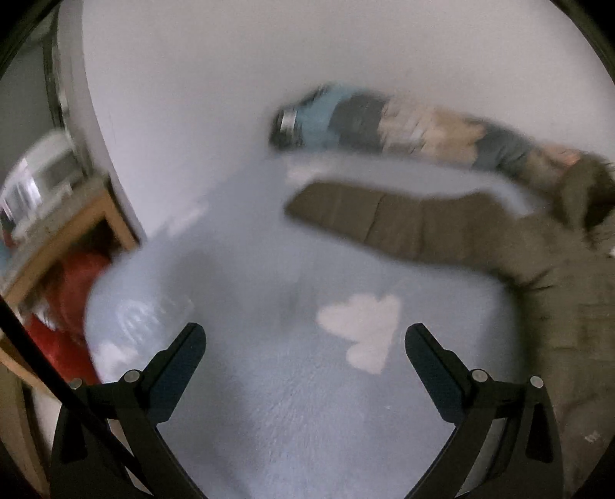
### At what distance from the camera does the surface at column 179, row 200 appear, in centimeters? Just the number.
52

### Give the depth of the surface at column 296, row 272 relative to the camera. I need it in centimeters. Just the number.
31

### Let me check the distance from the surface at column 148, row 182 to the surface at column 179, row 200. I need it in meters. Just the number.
0.10

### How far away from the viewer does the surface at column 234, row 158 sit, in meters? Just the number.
0.63

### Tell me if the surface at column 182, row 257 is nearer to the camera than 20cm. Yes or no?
no

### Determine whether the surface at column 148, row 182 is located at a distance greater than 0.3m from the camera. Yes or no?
yes

